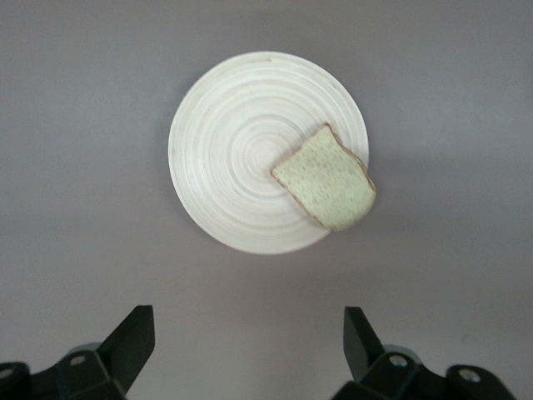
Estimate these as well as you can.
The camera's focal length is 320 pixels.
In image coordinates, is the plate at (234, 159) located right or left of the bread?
Left

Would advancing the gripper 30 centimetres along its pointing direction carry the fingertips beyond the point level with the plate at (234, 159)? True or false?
False

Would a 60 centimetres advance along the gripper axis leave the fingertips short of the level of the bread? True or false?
False

